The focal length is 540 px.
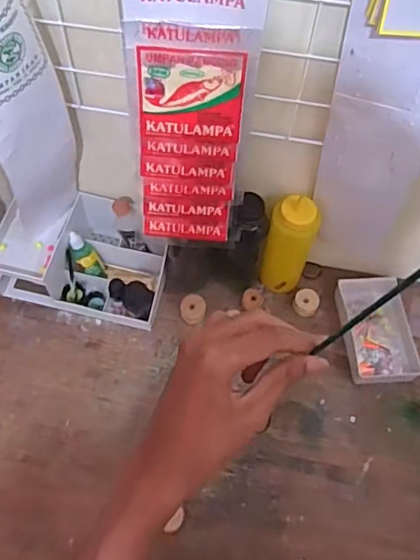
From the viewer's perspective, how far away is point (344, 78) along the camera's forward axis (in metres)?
0.474

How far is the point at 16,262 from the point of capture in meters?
0.739

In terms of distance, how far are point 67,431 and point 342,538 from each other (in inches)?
13.92

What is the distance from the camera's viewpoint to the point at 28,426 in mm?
714

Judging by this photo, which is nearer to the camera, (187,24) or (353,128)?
(187,24)

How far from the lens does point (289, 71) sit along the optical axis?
51.5 centimetres

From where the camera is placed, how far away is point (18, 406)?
2.359 feet

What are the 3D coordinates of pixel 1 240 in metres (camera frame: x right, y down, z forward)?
(-0.284, -0.055, 0.730)

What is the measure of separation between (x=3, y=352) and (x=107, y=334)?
14.2 centimetres

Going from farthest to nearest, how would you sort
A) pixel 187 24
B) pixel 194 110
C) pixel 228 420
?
pixel 194 110
pixel 187 24
pixel 228 420

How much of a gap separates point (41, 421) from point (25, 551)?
0.459 feet

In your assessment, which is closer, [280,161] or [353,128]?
[353,128]

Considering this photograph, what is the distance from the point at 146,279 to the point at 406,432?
39.6 centimetres

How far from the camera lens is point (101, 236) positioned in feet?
2.761

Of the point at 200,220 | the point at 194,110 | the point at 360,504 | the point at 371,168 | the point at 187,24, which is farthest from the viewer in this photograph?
the point at 360,504

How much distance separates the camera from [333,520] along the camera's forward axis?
0.698 metres

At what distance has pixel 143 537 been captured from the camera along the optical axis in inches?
14.62

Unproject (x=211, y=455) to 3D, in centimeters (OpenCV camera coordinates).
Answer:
(0.1, 10.9, 36.4)

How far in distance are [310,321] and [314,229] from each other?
0.175 meters

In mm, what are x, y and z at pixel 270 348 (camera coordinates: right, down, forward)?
(39, 43, 366)

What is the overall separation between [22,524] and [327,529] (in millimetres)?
357

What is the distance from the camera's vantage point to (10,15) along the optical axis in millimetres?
415

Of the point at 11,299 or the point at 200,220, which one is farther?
the point at 11,299
